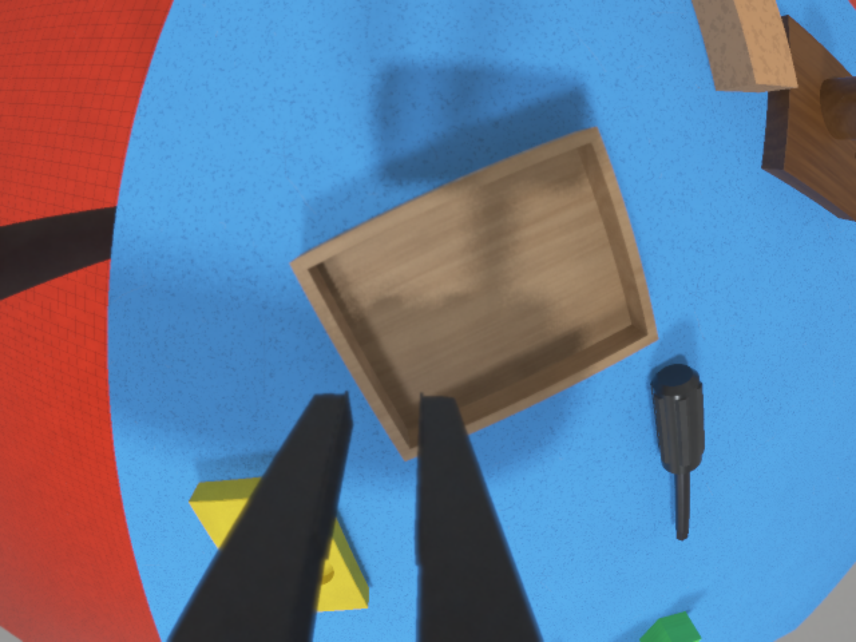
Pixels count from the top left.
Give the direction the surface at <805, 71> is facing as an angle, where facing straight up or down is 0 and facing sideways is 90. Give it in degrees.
0 degrees
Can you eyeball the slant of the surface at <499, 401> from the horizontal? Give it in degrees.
89 degrees
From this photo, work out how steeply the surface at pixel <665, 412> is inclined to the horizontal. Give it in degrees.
54 degrees
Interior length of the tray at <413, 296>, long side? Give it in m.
0.102 m
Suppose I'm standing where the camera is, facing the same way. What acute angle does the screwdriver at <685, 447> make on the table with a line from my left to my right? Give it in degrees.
67 degrees
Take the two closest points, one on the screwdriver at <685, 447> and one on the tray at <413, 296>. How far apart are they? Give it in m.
0.025 m
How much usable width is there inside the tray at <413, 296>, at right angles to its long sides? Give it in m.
0.076 m
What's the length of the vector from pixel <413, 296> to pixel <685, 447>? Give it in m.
0.141 m
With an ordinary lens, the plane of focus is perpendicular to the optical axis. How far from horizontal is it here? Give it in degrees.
19 degrees
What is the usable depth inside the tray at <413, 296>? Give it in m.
0.013 m
